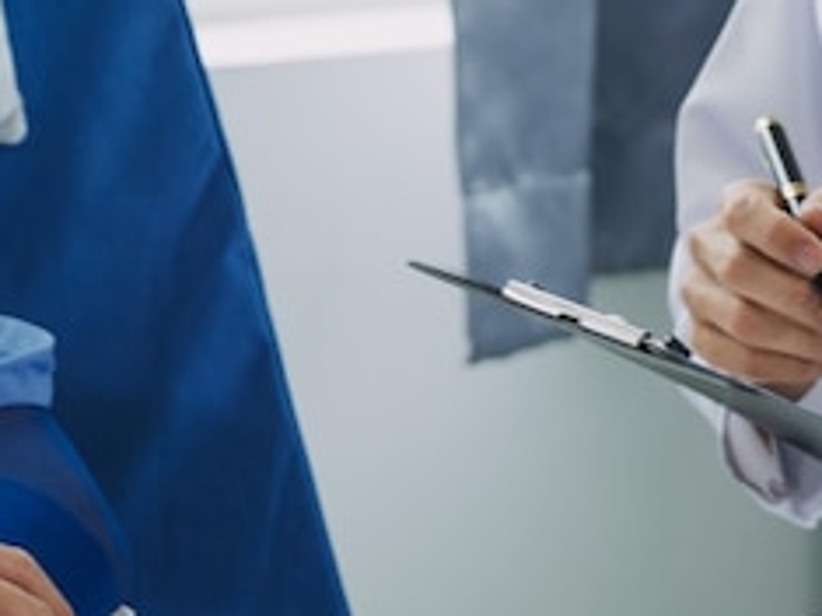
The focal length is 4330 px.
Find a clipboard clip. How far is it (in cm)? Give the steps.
Position in the image: (592, 320)
Edge pixels: (501, 285), (690, 355)
Size in pixels = √((690 - 501)² + (355 - 285)²) = 202 px
Physical size ≈ 9.2 cm
Depth = focal length × physical size / size in pixels = 4330 × 9.2 / 202 = 197.2 cm
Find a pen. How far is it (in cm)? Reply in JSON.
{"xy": [795, 197], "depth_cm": 209.8}
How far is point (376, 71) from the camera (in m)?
2.720
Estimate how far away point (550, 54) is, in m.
2.687
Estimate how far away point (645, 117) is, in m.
2.755
